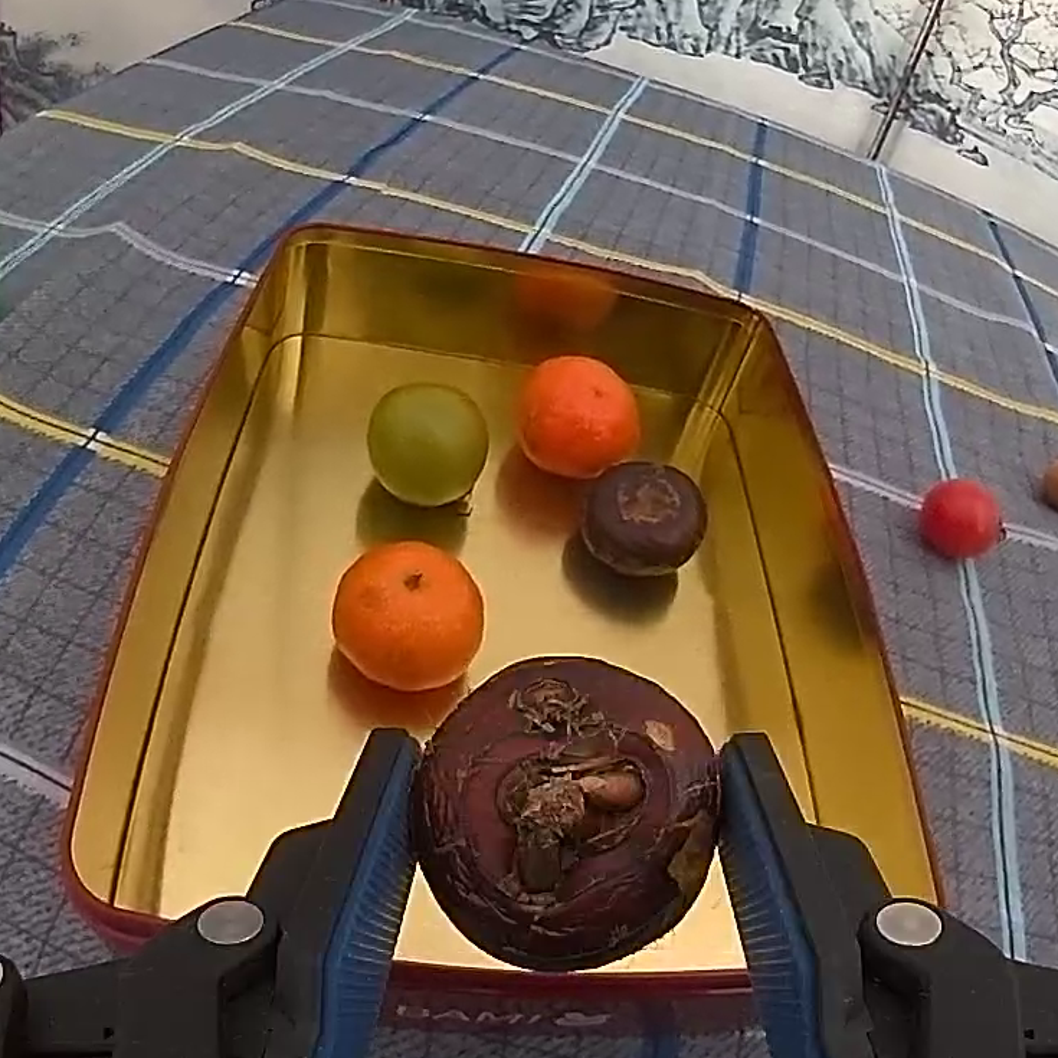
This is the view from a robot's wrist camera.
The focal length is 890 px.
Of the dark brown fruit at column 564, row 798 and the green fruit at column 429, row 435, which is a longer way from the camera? the green fruit
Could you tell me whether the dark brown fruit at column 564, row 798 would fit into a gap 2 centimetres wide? no
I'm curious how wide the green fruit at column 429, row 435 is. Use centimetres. 3.6 centimetres
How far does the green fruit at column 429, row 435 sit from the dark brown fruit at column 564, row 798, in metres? 0.168 metres
